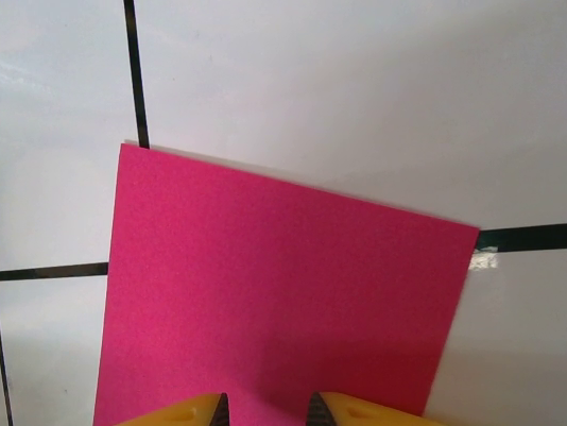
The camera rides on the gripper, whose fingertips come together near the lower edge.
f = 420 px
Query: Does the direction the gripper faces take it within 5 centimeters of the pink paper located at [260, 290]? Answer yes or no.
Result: Yes
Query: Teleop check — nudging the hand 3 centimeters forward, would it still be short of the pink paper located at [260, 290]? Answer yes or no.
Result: No
